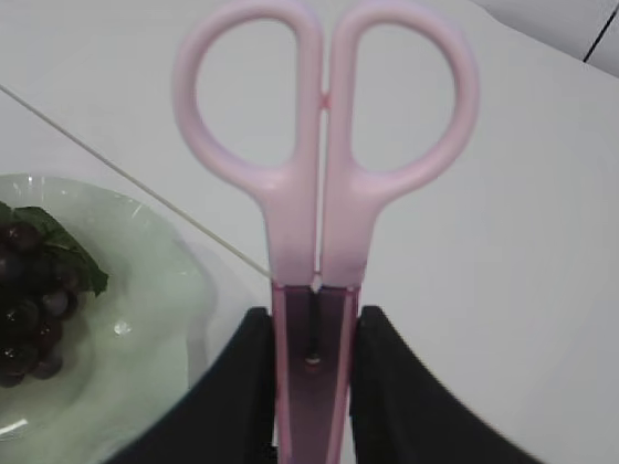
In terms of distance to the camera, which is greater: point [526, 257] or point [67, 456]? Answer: point [526, 257]
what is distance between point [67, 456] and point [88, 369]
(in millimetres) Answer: 57
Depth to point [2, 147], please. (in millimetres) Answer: 446
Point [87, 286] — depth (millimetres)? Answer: 361
